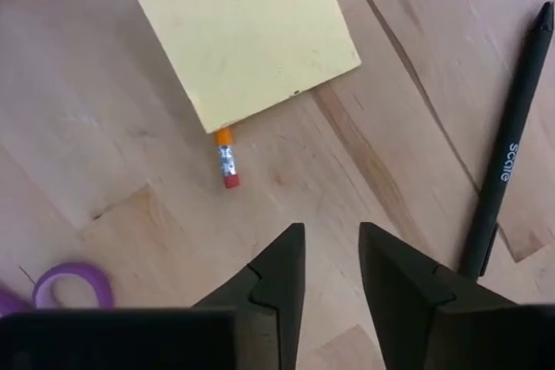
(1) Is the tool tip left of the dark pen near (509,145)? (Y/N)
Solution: Y
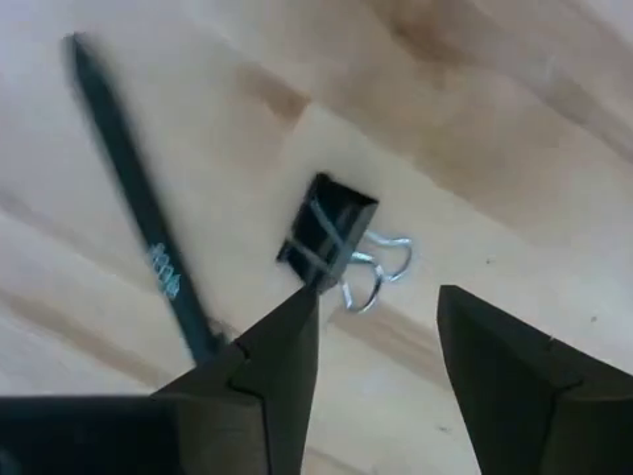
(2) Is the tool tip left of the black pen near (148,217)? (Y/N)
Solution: N
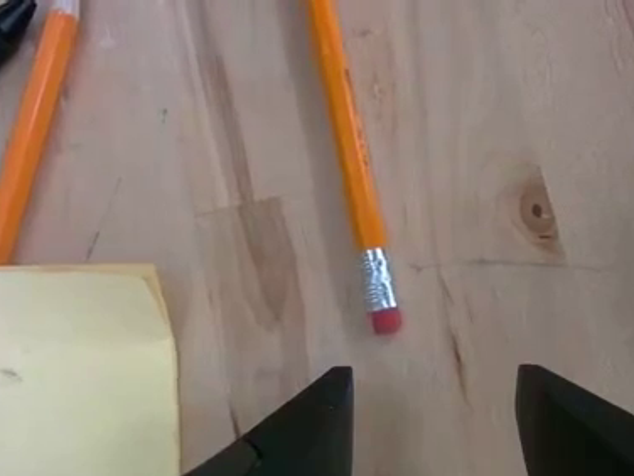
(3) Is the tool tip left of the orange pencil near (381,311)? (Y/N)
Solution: N
